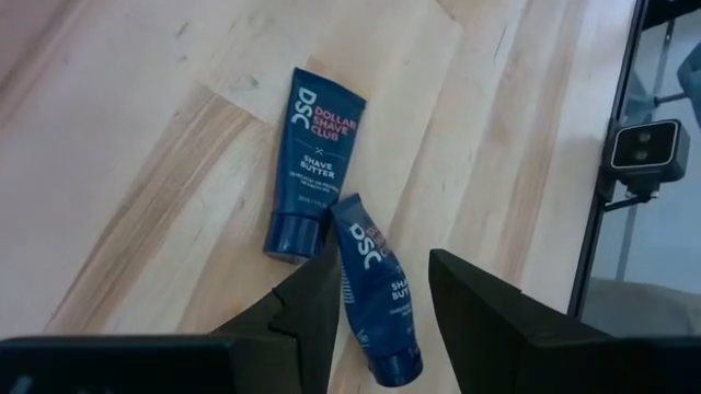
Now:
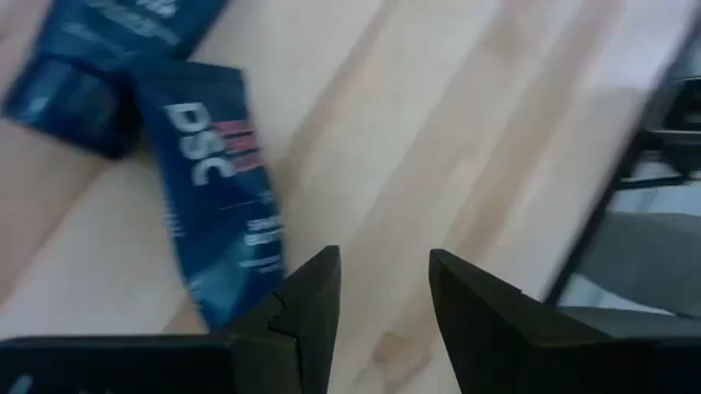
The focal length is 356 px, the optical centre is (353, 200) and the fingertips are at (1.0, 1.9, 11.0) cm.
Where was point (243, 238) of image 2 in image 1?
[391, 296]
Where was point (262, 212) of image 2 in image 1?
[398, 278]
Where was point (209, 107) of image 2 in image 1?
[361, 223]
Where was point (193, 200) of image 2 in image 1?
[361, 279]
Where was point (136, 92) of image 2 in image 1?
[335, 225]
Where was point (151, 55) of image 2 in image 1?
[331, 201]
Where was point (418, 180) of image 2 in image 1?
[467, 236]
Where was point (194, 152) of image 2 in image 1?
[364, 251]
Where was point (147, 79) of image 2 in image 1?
[336, 216]
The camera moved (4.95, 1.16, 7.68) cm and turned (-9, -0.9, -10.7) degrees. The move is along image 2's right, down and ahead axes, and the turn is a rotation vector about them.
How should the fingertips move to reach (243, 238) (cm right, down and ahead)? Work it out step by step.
Match in image 1: (391, 296)
Lens distortion: small
Without the rotation = (391, 296) rotated by (9, 0.9, 10.7) degrees = (383, 244)
Shift in x = 383 - 243 = 140 px
Pixels from centre = 383 - 353 = 30 px
Depth = (focal length · move right - pixels from centre · move ahead) / shift = (356 · 4.95 - 30 · 7.68) / 140 = (1762.2 - 230.4) / 140 = 1531.8 / 140 = 10.9 cm
Right of the camera = (x - centre x) · depth / focal length = (243 - 353) · 10.9 / 356 = -3.4 cm
Down from the camera = (y - centre y) · depth / focal length = (238 - 200) · 10.9 / 356 = 1.2 cm
Offset = (right, down, depth) - fingertips = (-3.4, 1.2, 10.9) - (1.0, 1.9, 11.0) = (-4.4, -0.7, -0.1) cm
Between the fingers? maybe
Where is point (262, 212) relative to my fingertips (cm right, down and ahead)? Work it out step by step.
Match in image 1: (398, 278)
Lens distortion: small
Without the rotation = (398, 278) rotated by (9, 0.9, 10.7) degrees = (393, 229)
Shift in x = 393 - 262 = 131 px
Pixels from centre = 393 - 353 = 40 px
Depth = (focal length · move right - pixels from centre · move ahead) / shift = (356 · 4.95 - 40 · 7.68) / 131 = (1762.2 - 307.2) / 131 = 1455 / 131 = 11.1 cm
Right of the camera = (x - centre x) · depth / focal length = (262 - 353) · 11.1 / 356 = -2.8 cm
Down from the camera = (y - centre y) · depth / focal length = (212 - 200) · 11.1 / 356 = 0.4 cm
Offset = (right, down, depth) - fingertips = (-2.8, 0.4, 11.1) - (1.0, 1.9, 11.0) = (-3.8, -1.5, 0.1) cm
Between the fingers? maybe
